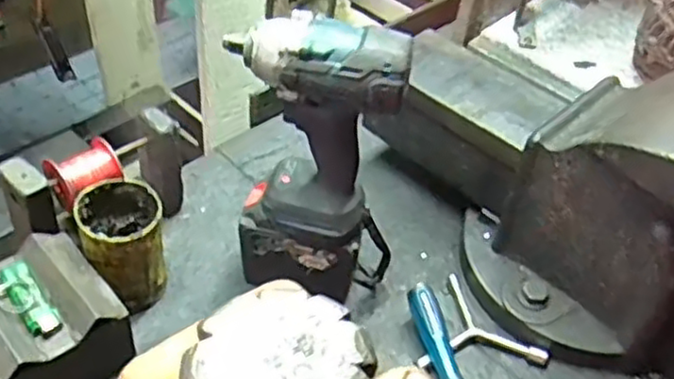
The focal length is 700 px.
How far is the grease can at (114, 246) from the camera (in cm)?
67.0
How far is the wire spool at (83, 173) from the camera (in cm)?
65.6
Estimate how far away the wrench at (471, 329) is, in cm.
68.6
